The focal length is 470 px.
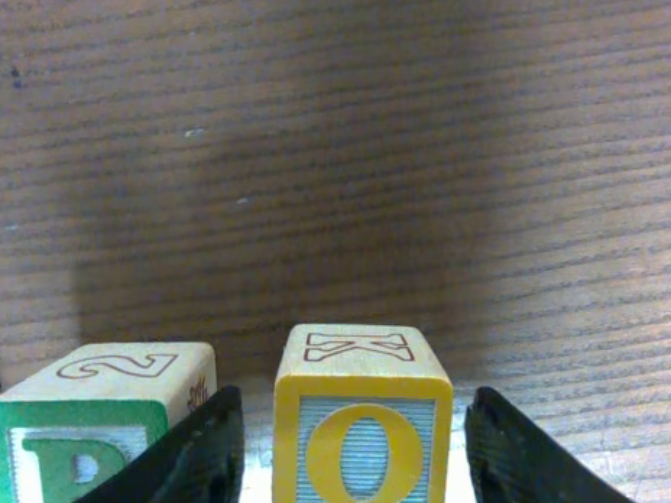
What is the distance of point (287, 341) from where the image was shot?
0.097 meters

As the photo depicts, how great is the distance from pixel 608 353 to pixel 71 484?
0.112 meters

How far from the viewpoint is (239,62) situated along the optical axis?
0.323 ft

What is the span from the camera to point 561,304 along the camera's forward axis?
105mm

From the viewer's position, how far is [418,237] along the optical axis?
0.339 ft

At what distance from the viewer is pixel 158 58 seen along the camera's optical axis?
98mm

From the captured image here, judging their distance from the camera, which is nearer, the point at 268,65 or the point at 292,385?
the point at 292,385

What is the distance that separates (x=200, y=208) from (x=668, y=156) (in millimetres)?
104

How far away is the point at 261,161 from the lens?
10.1 centimetres

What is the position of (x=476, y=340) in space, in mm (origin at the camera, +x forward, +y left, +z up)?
(106, -32, -20)

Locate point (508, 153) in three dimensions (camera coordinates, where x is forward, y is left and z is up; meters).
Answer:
(0.101, -0.038, 0.021)

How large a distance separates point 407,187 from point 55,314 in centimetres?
8.3

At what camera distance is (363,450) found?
77mm

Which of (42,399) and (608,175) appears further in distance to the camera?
(608,175)

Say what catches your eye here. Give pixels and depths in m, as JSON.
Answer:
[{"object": "green-lettered cube", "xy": [90, 444], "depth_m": 0.077}]

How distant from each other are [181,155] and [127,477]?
6.3cm

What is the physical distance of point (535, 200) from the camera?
0.102 meters
